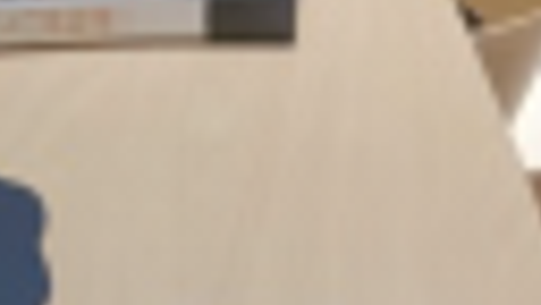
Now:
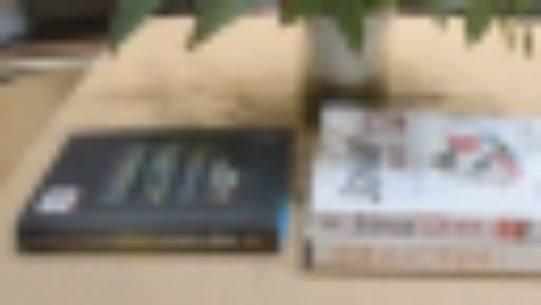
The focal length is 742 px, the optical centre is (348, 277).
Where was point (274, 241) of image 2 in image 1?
out of view
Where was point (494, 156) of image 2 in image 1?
out of view
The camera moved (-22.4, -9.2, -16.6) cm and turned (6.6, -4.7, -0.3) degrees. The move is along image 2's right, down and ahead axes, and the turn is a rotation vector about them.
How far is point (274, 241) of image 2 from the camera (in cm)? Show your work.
Match in image 1: out of view, so can't triangulate
Depth by eye: about 63.0 cm
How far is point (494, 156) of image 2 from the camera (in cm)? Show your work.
Match in image 1: out of view, so can't triangulate
Depth by eye: about 67.6 cm
